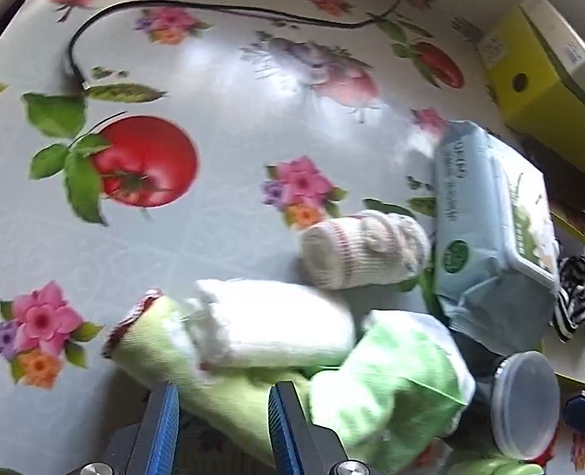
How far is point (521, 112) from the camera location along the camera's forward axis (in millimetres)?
414

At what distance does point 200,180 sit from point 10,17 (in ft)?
0.835

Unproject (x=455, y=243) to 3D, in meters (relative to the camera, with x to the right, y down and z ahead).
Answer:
(0.116, 0.001, 0.278)

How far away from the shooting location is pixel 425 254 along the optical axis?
0.254 metres

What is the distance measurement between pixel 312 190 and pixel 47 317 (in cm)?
18.5

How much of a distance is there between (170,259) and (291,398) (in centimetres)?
14.0

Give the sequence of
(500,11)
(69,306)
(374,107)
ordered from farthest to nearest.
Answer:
(500,11) > (374,107) > (69,306)

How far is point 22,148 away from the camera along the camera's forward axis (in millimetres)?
212

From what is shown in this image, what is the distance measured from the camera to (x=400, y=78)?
0.377 meters

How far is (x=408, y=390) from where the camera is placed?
19.1cm

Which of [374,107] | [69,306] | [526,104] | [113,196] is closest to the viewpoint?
[69,306]

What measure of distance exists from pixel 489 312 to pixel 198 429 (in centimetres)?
20.4

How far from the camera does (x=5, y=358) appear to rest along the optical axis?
169mm

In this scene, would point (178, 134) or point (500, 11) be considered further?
point (500, 11)

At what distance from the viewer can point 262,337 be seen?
172 millimetres

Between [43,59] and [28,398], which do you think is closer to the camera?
[28,398]

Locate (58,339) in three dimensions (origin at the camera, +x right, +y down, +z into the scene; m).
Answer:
(-0.121, 0.052, 0.185)

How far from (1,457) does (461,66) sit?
1.853 feet

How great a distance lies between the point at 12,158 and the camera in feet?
0.680

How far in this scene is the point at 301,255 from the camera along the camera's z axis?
0.830 feet

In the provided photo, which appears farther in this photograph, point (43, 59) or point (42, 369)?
point (43, 59)

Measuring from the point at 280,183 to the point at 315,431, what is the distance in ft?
0.645

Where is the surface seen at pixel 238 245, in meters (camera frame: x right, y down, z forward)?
(-0.032, 0.005, 0.244)
